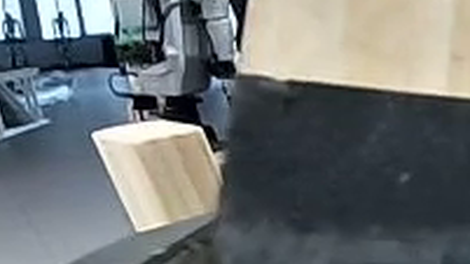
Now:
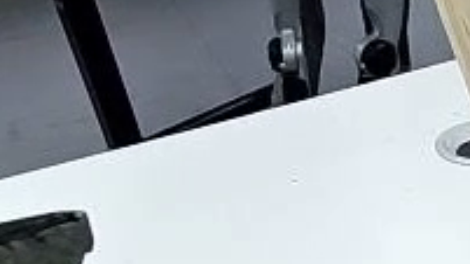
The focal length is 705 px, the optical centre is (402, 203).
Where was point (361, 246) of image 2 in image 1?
out of view
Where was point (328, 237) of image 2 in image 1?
out of view
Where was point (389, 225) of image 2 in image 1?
out of view
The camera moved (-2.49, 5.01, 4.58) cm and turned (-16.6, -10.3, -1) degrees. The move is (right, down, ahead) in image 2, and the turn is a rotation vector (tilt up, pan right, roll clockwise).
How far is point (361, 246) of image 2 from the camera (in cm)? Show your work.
Same point in image 1: out of view, so can't triangulate
Estimated depth: about 34.4 cm
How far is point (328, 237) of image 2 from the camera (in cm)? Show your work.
Same point in image 1: out of view, so can't triangulate
Estimated depth: about 35.4 cm
